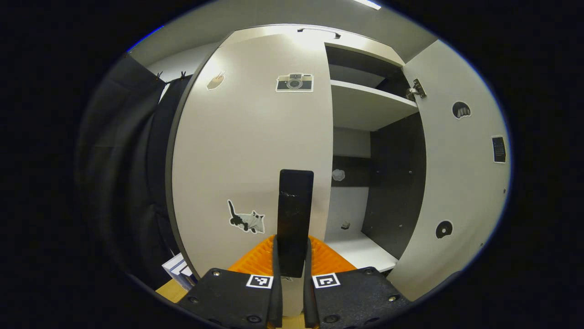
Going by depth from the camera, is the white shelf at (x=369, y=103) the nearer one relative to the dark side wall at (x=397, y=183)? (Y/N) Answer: Y
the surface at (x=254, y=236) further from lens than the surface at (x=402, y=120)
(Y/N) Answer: N
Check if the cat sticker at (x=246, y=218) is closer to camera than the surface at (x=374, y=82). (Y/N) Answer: Y
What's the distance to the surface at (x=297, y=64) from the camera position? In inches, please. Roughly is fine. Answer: 7
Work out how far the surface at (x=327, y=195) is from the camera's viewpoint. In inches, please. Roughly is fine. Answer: 6
